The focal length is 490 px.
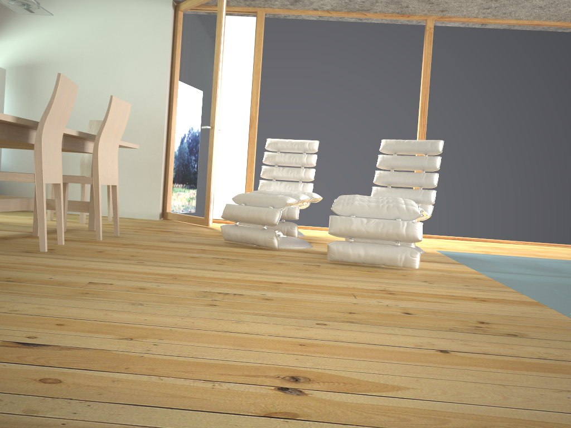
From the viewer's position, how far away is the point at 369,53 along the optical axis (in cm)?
551

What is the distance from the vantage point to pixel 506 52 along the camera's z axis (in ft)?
17.8

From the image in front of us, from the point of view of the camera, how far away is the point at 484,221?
5472mm

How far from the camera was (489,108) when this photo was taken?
545 centimetres

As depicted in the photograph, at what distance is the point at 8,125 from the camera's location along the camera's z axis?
2.92m

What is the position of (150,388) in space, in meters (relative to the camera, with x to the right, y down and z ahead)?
(-0.29, 0.41, 1.08)

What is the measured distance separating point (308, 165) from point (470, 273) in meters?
2.39

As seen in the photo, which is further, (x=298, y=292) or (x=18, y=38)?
(x=18, y=38)

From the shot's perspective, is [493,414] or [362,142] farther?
[362,142]

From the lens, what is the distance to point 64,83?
2.88 meters

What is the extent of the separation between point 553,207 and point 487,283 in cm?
329

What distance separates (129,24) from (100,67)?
58cm

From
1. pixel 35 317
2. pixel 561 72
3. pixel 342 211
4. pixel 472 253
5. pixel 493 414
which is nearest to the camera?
pixel 493 414

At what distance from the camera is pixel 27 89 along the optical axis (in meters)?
5.58

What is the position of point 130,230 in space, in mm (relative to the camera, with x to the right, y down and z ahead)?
(-1330, 269, 4250)

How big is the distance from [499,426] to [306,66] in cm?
495

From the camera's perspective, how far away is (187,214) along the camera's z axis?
207 inches

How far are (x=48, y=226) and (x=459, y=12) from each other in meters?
4.58

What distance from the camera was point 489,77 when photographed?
17.9ft

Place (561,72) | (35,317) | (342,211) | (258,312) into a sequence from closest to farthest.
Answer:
(35,317)
(258,312)
(342,211)
(561,72)

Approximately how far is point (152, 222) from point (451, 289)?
11.4ft

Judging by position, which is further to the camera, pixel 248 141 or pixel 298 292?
pixel 248 141

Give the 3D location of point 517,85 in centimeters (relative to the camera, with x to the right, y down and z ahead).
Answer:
(255, -125, 542)
